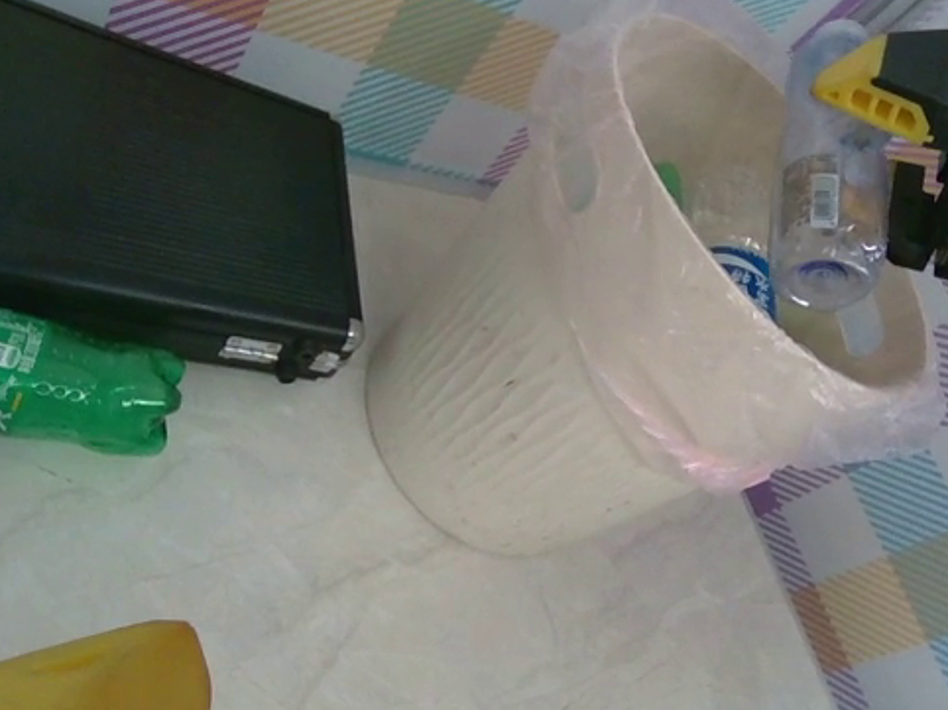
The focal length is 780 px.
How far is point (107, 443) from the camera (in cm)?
39.5
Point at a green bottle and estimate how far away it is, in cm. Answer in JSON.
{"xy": [65, 398], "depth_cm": 37.3}
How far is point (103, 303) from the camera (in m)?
0.40
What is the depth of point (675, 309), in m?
0.35
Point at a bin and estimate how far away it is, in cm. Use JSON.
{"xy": [498, 427], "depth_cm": 44.6}
